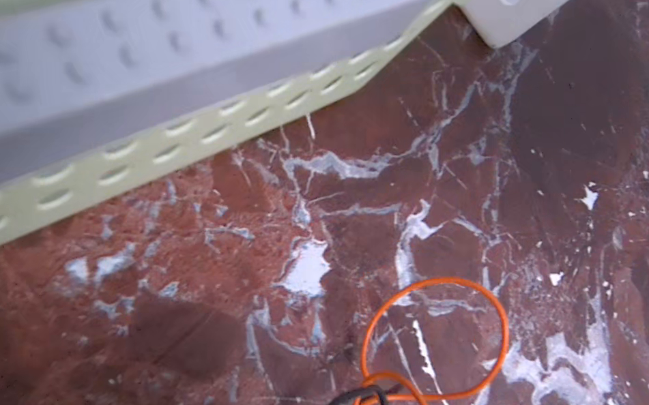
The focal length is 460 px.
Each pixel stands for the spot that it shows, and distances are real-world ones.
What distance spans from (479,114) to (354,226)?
8.7 cm

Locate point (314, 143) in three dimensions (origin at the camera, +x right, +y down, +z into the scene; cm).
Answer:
(-0.5, -1.9, 17.1)

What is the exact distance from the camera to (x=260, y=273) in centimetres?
14.3

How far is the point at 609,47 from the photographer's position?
29.1cm

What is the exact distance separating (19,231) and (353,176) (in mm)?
111

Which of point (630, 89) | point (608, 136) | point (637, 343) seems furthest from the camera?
point (630, 89)

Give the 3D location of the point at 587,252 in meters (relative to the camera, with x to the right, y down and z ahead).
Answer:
(0.117, 0.023, 0.228)

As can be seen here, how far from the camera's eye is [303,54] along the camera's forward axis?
0.07 meters

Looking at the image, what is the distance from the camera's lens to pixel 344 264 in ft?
0.53

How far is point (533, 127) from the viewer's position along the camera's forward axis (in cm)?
23.6

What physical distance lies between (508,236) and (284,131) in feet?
0.34

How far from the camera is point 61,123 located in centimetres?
4.9

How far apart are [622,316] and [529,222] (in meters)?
0.06

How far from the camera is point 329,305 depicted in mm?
152

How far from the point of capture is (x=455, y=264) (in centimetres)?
18.6

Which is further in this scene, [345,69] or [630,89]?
[630,89]

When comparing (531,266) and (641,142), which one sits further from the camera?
(641,142)
